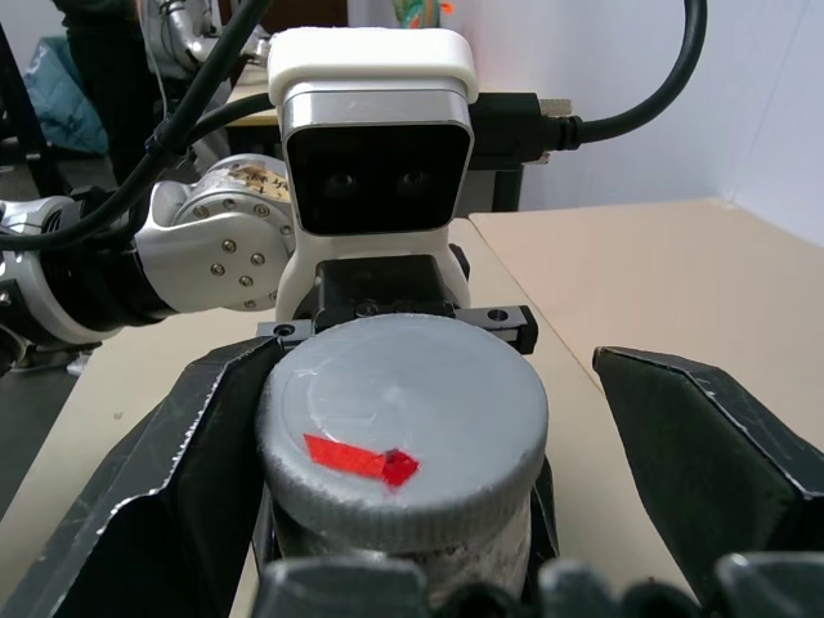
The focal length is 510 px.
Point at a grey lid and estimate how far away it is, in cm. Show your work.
Position in the image: (406, 431)
Opposite edges: (258, 433), (545, 433)
Apparent size = 545 − 258 = 287 px
Physical size ≈ 4.1 cm
Distance = focal length × physical size / apparent size = 510 × 4.1 / 287 = 7.3 cm
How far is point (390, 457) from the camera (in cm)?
6.9
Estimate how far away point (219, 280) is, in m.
0.199
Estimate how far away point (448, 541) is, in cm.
6.4
